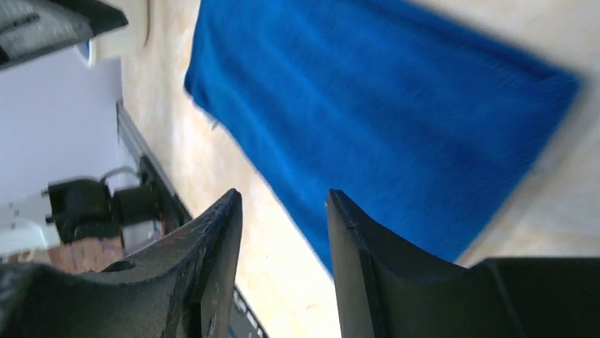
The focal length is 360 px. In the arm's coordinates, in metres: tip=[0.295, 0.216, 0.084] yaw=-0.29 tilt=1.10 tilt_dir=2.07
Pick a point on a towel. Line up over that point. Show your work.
Towel: pixel (375, 103)
Spot straight below the gripper: (388, 172)
Offset right in the image ≈ -0.010 m
Offset up in the image ≈ 0.034 m
Image right, in the arm's axes = (cos(yaw), sin(yaw)) = (cos(-0.29), sin(-0.29)) = (0.958, -0.286)
Image up, in the arm's axes = (-sin(yaw), cos(yaw)) = (0.286, 0.958)
Move = offset right × image right + offset up × image up = -0.010 × (0.958, -0.286) + 0.034 × (0.286, 0.958) = (0.000, 0.035) m
Target = tip + move = (0.295, 0.216) + (0.000, 0.035) = (0.295, 0.251) m
Length of the move = √(0.000² + 0.035²) = 0.035 m
Lined up already (within 0.02 m)? 0.035 ≥ 0.02, so no
